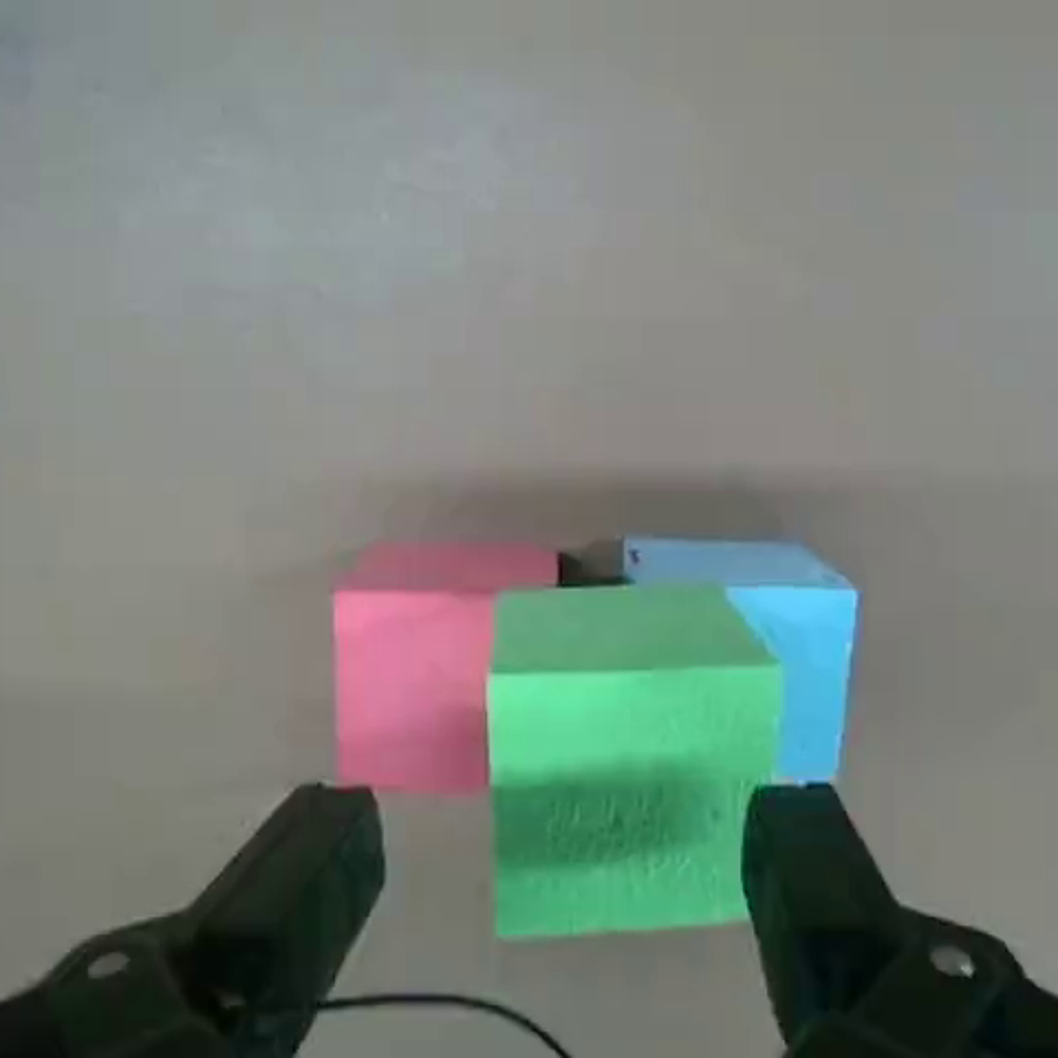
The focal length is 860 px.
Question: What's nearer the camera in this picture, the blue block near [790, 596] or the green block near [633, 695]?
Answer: the green block

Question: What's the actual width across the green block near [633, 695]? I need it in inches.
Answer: 2 inches

